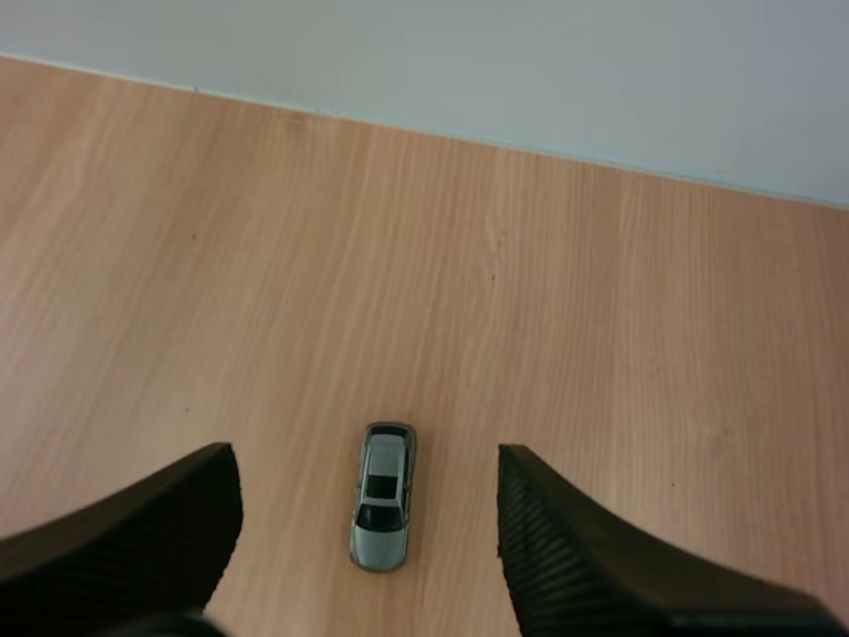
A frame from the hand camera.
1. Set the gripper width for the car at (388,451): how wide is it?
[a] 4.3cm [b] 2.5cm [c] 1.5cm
b
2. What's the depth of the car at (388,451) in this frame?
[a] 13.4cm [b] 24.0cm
b
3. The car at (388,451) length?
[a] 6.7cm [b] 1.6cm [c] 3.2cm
a
